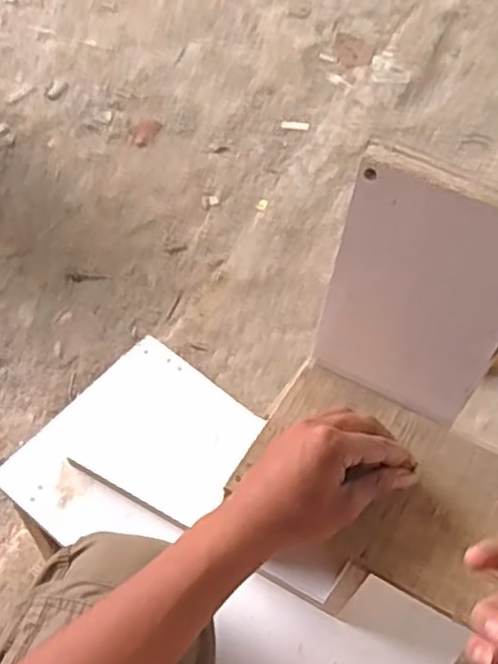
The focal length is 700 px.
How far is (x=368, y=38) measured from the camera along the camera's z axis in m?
1.56

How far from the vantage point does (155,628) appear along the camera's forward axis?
0.38 m

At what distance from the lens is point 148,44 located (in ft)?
4.96

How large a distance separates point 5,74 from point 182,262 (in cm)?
59.2

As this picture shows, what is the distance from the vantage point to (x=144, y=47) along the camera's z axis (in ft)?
4.94

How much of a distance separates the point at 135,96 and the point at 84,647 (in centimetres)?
123.8

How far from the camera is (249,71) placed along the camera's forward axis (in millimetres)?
1481

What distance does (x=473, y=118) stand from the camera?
1.43 meters

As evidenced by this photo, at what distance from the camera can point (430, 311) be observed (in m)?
0.48

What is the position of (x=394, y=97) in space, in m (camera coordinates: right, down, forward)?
(0.264, -0.422, 1.448)

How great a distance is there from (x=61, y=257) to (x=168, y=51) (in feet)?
1.83

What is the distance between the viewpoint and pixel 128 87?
4.726ft

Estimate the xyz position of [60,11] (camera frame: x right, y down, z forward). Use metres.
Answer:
(-0.408, -0.660, 1.595)

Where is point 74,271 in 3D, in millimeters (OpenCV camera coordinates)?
(-288, -91, 1157)

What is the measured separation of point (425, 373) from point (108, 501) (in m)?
0.31

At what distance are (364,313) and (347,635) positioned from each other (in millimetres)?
280

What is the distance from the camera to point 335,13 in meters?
1.61
